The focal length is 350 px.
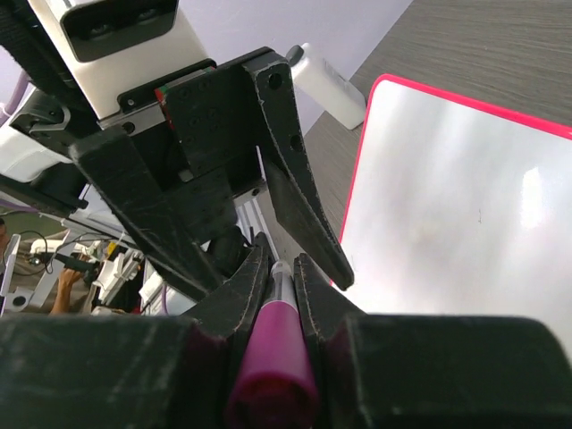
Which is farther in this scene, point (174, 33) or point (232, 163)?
point (232, 163)

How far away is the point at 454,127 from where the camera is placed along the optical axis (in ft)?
0.834

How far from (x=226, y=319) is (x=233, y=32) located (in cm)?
76.8

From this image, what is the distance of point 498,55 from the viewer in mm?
481

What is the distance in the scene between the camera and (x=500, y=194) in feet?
0.730

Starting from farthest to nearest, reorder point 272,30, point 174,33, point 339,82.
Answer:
point 272,30, point 339,82, point 174,33

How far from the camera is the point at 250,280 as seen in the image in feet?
0.334

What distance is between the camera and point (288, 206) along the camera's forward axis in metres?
0.199

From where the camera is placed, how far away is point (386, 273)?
34.6cm

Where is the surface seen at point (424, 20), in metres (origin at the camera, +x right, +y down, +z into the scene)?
(0.258, -0.363, 0.648)

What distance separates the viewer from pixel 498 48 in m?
0.486

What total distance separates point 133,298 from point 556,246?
1.549 meters

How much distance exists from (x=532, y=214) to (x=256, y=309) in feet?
0.634

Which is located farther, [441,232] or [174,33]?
[441,232]

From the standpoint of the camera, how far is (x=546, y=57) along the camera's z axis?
424 mm

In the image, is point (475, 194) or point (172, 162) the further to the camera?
point (475, 194)

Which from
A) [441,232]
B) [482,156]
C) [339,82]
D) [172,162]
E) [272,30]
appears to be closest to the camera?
[172,162]

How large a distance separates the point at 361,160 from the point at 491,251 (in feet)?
0.570

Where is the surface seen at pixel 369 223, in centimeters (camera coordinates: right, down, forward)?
(8.6, 1.0, 36.6)

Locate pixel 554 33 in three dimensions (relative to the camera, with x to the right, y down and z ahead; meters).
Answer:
(0.331, -0.223, 0.429)

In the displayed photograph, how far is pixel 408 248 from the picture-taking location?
0.310 meters

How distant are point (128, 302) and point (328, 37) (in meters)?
1.289

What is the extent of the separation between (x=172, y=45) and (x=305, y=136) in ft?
2.185
